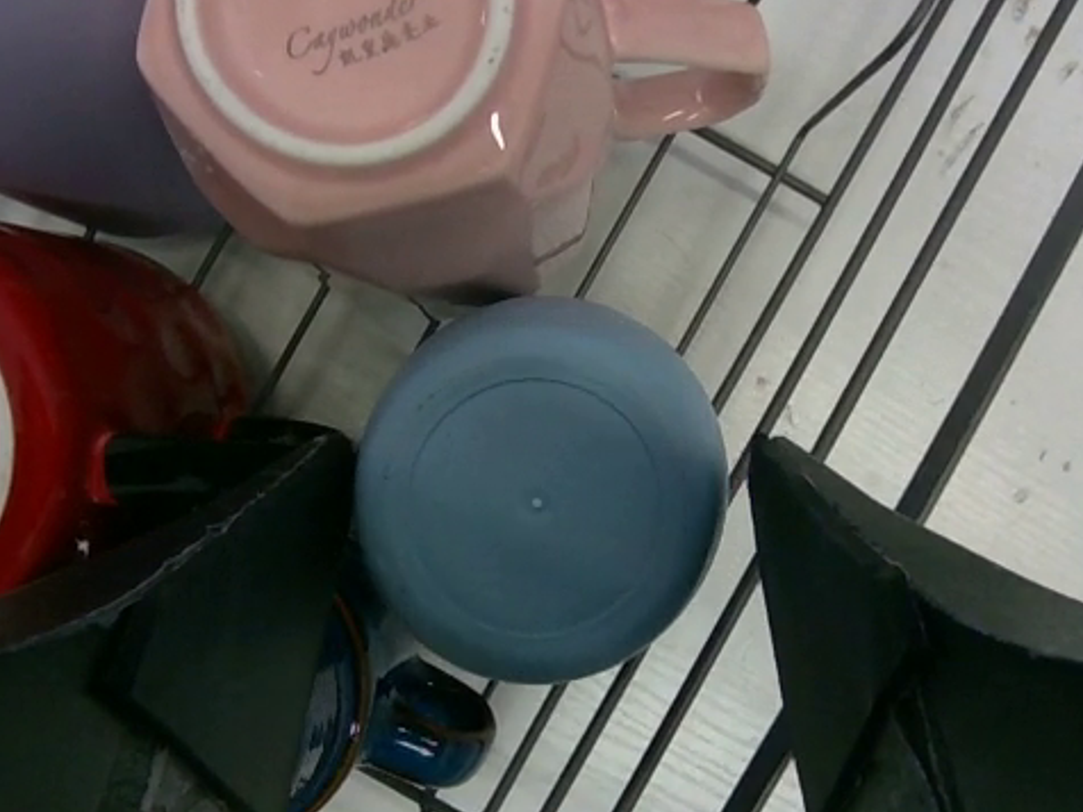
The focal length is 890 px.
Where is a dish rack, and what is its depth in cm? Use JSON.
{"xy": [631, 779], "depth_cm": 25.5}
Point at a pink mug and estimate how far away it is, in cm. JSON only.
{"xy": [378, 51], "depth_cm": 12.3}
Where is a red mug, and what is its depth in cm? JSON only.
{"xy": [14, 351], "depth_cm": 14.7}
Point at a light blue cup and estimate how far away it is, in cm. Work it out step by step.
Location: (540, 471)
Endpoints: (542, 299), (542, 681)
Size in pixels = 681 - 299 = 382 px
Real size ~ 5.8 cm
Distance from the camera = focal length * real size / size in pixels = 890 * 5.8 / 382 = 13.5 cm
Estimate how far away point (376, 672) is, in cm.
18.1
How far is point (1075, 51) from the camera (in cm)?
26.3
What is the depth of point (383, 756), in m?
0.188
